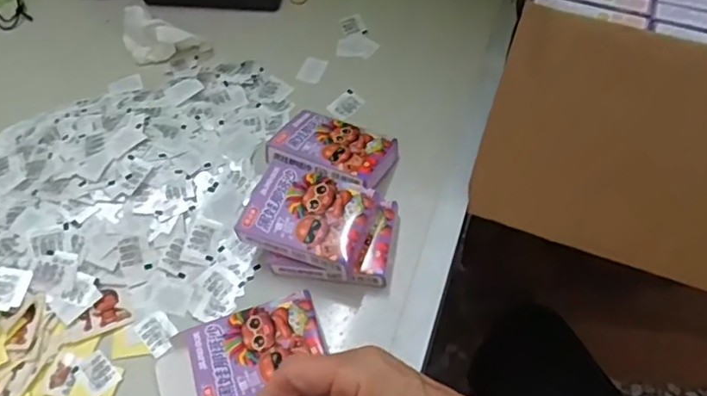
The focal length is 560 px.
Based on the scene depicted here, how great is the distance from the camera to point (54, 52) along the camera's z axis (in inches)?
23.70

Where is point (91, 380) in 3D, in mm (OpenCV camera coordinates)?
(-187, 131, 410)

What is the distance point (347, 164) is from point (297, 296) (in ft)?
0.359

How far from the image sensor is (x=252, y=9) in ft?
1.959

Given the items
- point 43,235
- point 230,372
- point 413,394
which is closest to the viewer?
point 413,394

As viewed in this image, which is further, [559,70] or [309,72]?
[309,72]

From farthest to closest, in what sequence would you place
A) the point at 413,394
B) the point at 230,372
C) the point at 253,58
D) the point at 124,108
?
the point at 253,58
the point at 124,108
the point at 230,372
the point at 413,394

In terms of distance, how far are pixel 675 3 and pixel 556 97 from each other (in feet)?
0.377

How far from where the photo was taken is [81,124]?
492 mm

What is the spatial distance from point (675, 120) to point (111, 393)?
0.431m

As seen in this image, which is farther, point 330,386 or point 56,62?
point 56,62

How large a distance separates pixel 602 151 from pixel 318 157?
21.7 cm

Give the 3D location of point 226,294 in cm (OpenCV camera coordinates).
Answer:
(-9.8, 7.5, 43.8)

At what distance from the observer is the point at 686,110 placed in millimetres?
355

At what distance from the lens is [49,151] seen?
48.6 centimetres

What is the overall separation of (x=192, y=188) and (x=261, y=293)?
109 millimetres

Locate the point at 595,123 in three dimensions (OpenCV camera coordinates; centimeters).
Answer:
(17.9, -5.5, 40.9)

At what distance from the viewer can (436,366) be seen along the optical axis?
1.011 m

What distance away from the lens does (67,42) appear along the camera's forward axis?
0.606 metres

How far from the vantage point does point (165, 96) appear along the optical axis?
52.5 centimetres

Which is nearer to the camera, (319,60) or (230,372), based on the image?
(230,372)

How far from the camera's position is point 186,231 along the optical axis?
457 millimetres

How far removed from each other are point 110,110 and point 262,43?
16.4 cm
